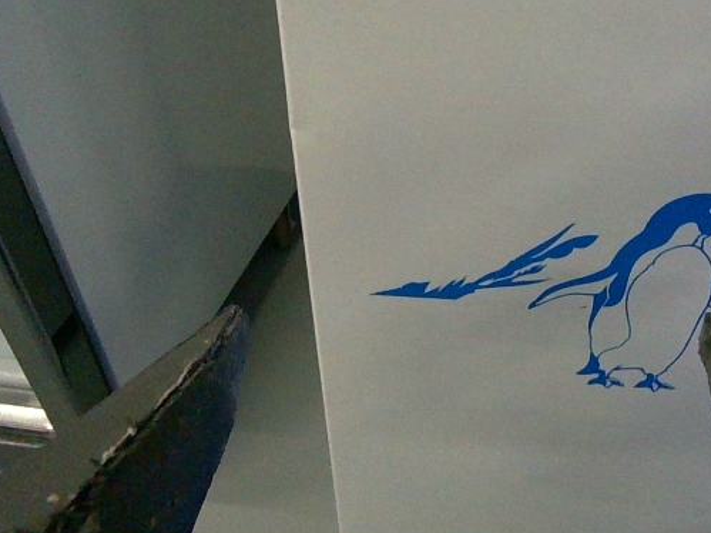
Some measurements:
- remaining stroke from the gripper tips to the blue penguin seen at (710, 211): 6 inches
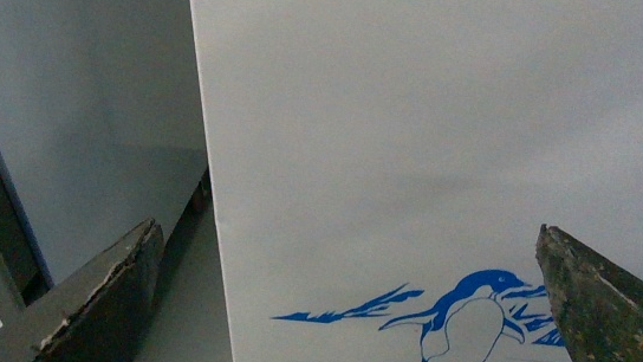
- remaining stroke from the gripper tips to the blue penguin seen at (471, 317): 6 inches
